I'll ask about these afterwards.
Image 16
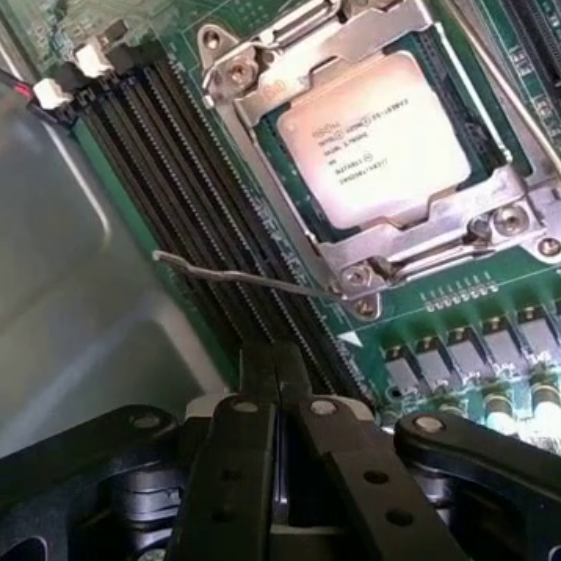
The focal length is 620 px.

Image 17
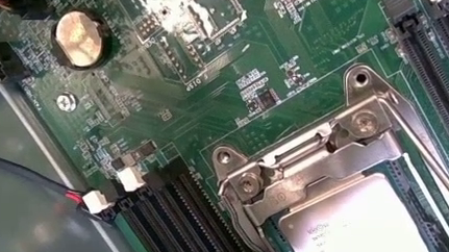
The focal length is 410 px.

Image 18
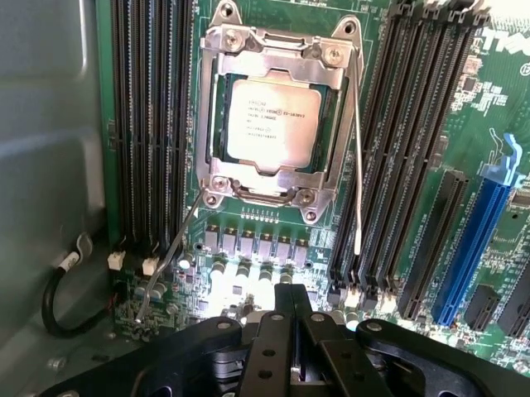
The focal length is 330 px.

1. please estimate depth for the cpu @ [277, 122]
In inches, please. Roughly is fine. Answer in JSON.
{"answer_in": 6}
